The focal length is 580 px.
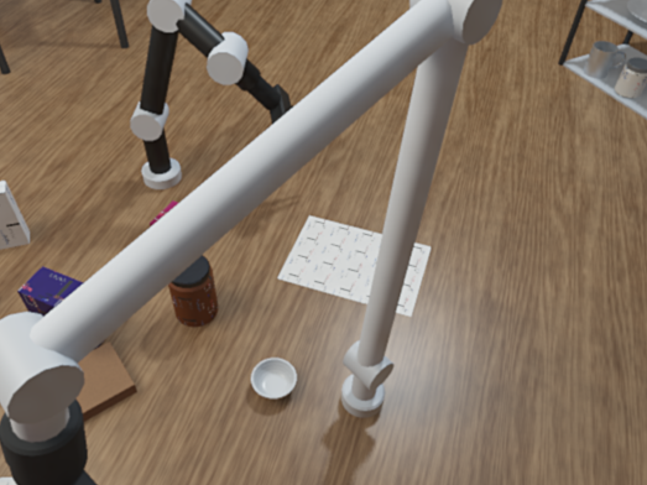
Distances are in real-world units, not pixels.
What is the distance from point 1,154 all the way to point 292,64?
909mm

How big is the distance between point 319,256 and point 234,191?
843 mm

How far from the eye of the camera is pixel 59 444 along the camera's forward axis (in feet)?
1.564

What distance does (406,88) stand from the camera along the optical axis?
1812 mm

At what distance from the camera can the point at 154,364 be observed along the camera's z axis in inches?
43.42

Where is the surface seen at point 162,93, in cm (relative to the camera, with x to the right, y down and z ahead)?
(-35.7, -33.1, 127.7)

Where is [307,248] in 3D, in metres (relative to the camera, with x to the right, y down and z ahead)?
(-0.037, 0.013, 1.329)

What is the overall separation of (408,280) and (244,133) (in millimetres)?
667

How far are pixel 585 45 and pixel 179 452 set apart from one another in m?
1.876

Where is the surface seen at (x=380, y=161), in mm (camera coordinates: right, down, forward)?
(152, -217, 1558)

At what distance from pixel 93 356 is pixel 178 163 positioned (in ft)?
1.899

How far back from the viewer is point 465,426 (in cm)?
104.2

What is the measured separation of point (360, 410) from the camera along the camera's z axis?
3.351 ft

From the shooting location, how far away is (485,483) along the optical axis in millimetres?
973

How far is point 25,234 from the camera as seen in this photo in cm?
128.5

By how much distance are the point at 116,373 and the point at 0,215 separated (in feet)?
1.538

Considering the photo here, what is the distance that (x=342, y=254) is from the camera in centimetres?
132.0

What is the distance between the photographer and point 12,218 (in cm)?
124.4
